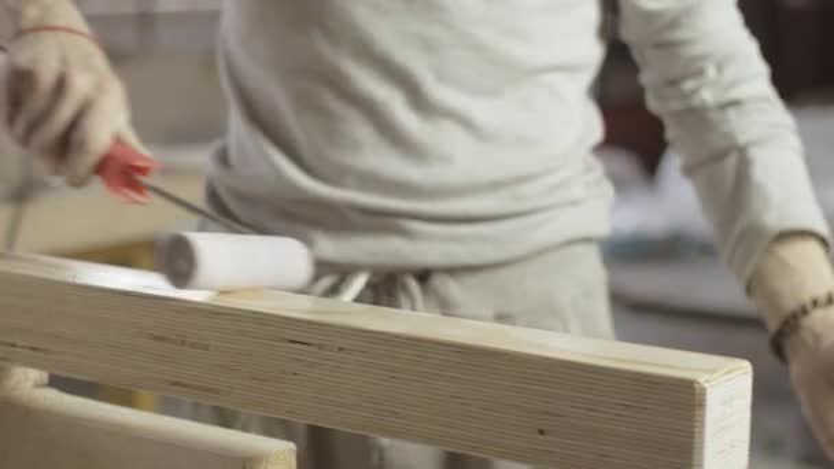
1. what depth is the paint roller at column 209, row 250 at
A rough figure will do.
Close to 128 centimetres.
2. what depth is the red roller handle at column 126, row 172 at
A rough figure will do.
Close to 142 centimetres.
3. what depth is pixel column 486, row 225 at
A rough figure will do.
Close to 154 centimetres.
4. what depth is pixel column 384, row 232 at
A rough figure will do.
Close to 152 centimetres.
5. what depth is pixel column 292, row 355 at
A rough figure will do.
Close to 123 centimetres.
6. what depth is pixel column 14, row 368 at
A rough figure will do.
Close to 140 centimetres.
